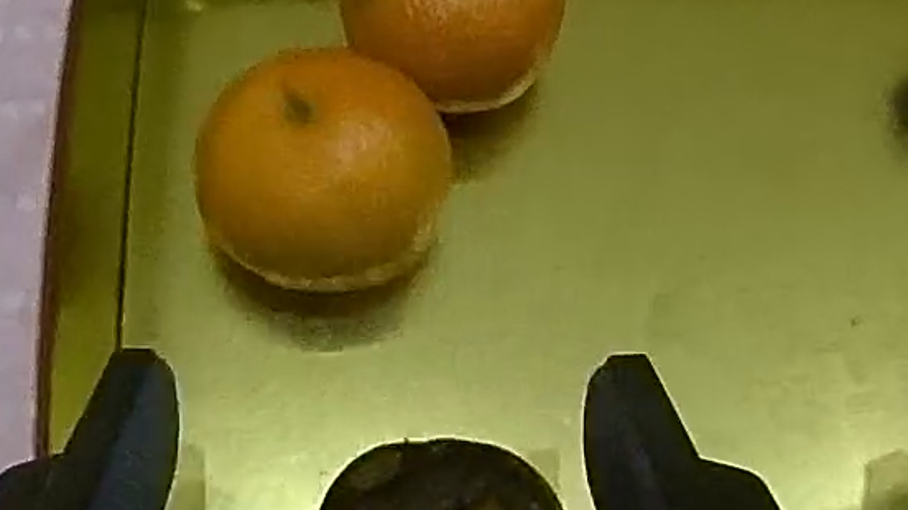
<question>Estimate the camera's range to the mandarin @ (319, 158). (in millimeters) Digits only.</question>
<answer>156</answer>
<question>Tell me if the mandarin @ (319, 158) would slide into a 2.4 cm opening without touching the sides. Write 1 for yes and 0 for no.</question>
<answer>0</answer>
